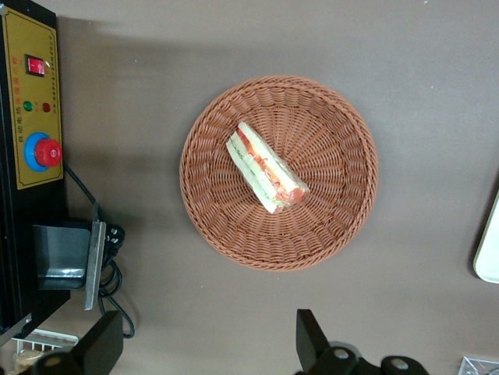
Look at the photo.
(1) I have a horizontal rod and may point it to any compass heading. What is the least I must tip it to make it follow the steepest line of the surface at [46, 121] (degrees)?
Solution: 88 degrees
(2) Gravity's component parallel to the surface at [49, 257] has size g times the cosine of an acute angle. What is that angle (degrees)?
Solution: 72 degrees
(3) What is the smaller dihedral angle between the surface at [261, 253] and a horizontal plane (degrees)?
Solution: 52 degrees
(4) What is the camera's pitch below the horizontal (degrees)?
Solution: 78 degrees
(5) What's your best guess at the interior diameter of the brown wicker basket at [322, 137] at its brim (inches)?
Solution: 11 in
